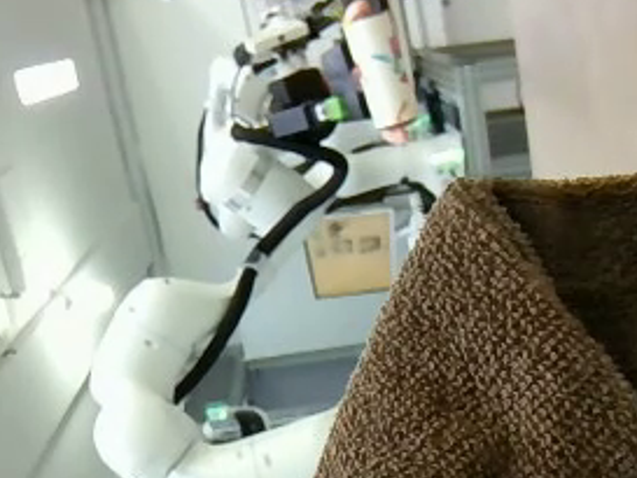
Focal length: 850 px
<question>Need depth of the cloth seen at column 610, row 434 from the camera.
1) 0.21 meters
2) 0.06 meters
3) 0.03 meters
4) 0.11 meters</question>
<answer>4</answer>
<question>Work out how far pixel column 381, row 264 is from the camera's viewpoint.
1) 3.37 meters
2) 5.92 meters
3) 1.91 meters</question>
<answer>1</answer>
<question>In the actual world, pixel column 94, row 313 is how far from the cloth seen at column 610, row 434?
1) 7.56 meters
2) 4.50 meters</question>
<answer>2</answer>
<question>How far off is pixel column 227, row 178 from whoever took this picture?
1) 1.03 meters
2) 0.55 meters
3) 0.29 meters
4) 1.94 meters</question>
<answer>1</answer>
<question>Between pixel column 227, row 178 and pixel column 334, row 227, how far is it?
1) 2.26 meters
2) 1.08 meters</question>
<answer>1</answer>
